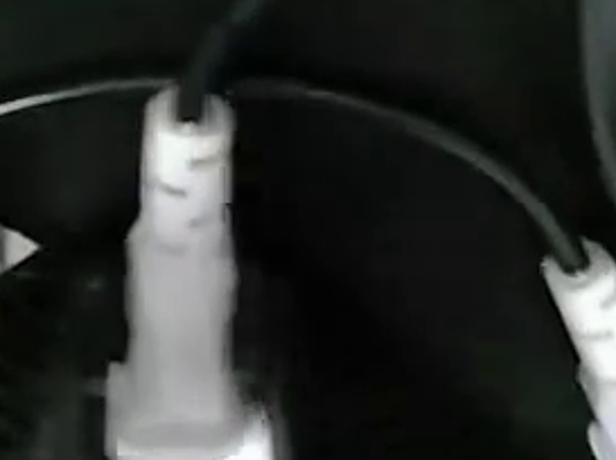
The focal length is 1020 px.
Question: Report the depth value at the white plug seen at x=179, y=287. (in m)
Answer: about 0.107 m

Question: What is the direct line distance between point x=450, y=62 and the white plug seen at x=179, y=287, in m?
Answer: about 0.036 m

Question: Judging from the image, how far is point x=247, y=111 from point x=377, y=312, in m?
Answer: about 0.034 m

